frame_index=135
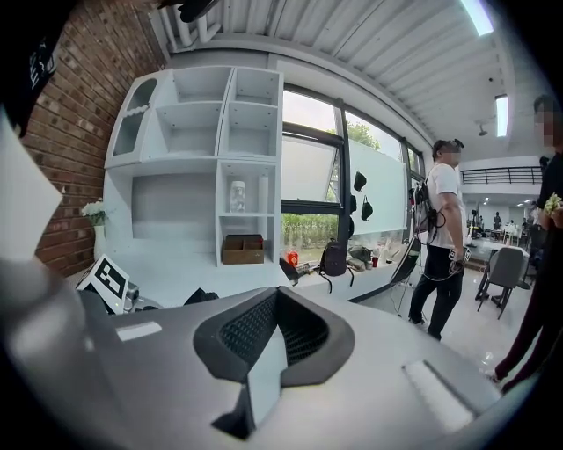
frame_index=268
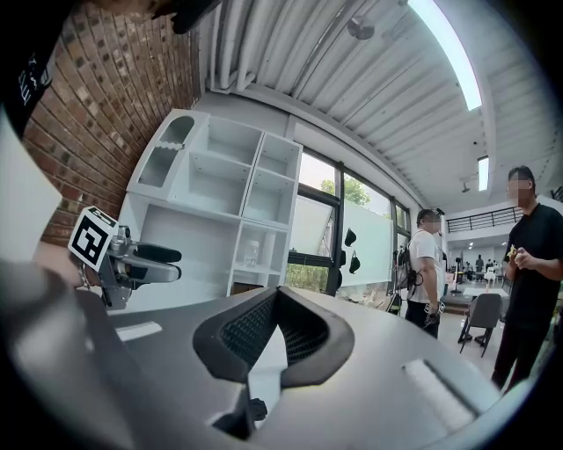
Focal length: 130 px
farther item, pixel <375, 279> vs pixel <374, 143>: pixel <375, 279>
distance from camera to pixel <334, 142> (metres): 1.507
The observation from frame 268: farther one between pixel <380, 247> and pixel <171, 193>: pixel <380, 247>
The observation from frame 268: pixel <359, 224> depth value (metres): 1.908
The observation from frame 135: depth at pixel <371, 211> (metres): 1.541
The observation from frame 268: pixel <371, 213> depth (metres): 2.063
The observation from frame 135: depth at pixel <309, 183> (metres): 1.395
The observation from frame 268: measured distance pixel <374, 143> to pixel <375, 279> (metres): 2.258
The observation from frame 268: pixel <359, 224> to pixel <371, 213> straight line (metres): 0.429
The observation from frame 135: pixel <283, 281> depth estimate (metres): 0.494
